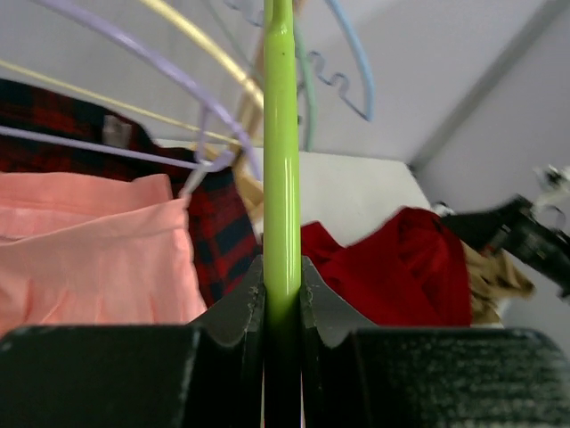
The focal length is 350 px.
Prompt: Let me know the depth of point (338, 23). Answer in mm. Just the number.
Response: 738

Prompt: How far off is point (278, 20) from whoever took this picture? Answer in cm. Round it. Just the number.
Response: 14

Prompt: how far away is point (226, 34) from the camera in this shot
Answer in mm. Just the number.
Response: 693

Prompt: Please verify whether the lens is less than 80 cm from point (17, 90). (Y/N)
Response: Y

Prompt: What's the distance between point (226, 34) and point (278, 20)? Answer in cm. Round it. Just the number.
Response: 64

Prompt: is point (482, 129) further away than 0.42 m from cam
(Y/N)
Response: Y

